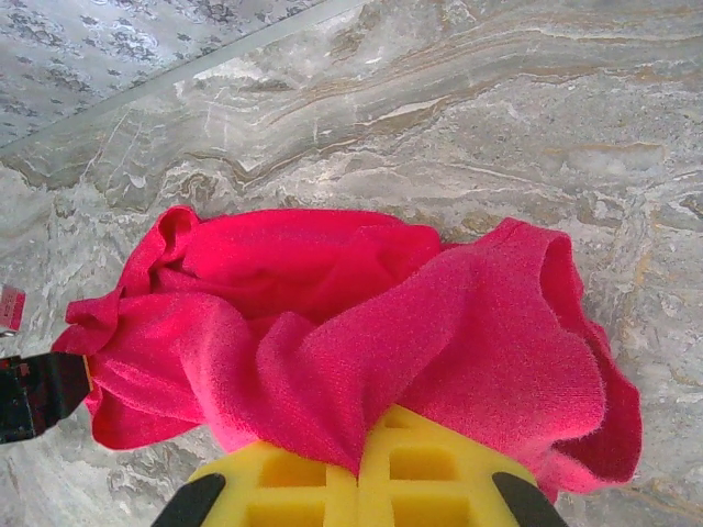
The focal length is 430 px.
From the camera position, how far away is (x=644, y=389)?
0.820 ft

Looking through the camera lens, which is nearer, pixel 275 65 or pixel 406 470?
pixel 406 470

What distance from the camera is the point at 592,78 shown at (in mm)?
280

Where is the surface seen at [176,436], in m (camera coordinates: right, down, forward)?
(-0.171, 0.167, 0.412)

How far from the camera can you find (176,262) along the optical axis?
39.0 cm

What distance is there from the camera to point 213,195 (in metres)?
0.425

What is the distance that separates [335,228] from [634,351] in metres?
0.208

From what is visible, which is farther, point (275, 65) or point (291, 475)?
point (275, 65)

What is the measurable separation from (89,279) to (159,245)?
0.179m

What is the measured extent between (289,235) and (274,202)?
2.79 inches

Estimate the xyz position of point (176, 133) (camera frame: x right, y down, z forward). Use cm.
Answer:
(-19.1, -14.1, 46.0)

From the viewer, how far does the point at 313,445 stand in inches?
2.85

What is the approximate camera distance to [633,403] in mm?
226

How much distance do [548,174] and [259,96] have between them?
27.4 centimetres

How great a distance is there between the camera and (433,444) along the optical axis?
7.2 cm

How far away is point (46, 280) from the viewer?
1.779 feet

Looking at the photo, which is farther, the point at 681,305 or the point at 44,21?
the point at 44,21
